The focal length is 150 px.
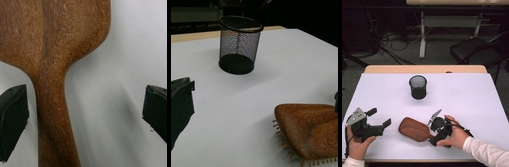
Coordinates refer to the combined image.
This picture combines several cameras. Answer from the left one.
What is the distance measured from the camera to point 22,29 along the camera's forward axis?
0.079m

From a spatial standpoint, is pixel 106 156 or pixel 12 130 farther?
pixel 106 156

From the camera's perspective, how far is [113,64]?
0.386 ft

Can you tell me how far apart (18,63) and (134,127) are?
9.1 cm

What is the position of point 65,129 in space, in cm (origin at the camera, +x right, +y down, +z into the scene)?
(-1.0, 2.7, 8.8)

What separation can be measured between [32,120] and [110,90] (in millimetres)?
62

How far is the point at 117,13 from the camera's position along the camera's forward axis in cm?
12.2

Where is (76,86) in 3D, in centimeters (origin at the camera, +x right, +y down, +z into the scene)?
(-0.5, 0.2, 11.5)

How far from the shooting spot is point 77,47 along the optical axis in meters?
0.084

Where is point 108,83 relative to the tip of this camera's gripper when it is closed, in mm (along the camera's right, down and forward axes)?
(18, -7, 3)

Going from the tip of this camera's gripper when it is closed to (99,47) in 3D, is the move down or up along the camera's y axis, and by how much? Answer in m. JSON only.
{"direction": "up", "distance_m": 0.034}

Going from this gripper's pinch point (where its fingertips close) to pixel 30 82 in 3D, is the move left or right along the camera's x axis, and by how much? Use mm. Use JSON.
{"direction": "left", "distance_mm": 41}

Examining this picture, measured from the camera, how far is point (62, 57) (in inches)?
3.27

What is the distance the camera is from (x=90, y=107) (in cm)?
11.4

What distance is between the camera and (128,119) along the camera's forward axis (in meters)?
0.114

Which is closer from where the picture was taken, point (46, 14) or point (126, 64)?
point (46, 14)

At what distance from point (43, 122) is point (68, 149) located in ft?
0.071

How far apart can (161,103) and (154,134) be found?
0.149ft

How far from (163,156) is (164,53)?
7.6cm

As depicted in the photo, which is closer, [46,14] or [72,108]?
[46,14]

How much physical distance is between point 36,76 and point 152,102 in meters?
0.066

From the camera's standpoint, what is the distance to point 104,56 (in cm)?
11.8

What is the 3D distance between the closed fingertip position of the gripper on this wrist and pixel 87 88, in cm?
0.4

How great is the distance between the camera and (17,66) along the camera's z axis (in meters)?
0.085

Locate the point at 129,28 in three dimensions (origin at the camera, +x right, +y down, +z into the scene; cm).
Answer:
(3.5, -4.3, 12.1)
